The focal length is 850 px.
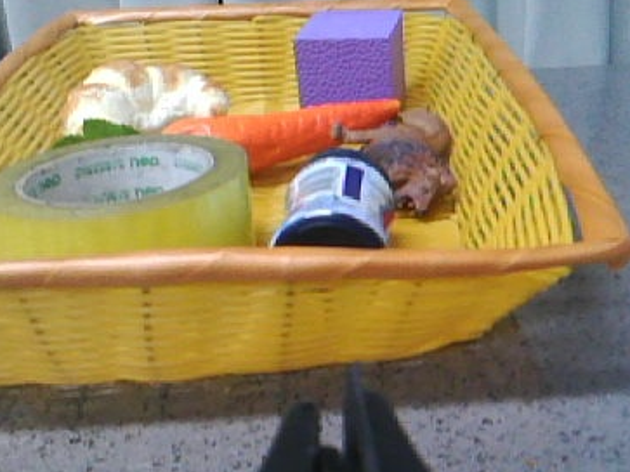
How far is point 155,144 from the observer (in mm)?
399

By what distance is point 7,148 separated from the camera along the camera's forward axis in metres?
0.466

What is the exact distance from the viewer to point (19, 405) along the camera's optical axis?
0.308m

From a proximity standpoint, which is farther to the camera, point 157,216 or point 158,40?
point 158,40

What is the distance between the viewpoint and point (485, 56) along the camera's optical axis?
1.565 feet

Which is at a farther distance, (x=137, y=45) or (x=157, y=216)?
(x=137, y=45)

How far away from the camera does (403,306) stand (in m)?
0.278

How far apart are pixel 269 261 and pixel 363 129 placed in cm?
24.5

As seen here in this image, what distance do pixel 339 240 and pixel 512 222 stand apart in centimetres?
7.5

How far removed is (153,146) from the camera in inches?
15.71

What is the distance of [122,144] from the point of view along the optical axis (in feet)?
1.313

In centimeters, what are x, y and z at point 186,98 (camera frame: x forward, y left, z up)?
(52.1, 7.8, 8.4)

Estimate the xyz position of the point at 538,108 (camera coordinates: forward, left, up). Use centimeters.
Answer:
(37.3, -9.8, 5.6)

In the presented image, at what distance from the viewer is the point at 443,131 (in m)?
0.475

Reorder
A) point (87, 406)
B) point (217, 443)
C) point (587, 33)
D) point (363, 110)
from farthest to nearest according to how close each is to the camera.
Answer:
point (587, 33) → point (363, 110) → point (87, 406) → point (217, 443)

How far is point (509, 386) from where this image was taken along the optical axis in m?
0.299

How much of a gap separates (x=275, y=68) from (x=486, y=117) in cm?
21.2

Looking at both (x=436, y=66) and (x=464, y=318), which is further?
(x=436, y=66)

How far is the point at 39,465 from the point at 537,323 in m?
0.189

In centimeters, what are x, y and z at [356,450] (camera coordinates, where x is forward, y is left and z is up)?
(9.6, -0.5, -2.4)

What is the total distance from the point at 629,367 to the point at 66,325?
19.4cm

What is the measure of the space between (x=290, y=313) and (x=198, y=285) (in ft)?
0.107

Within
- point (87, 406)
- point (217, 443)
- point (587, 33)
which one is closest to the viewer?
point (217, 443)
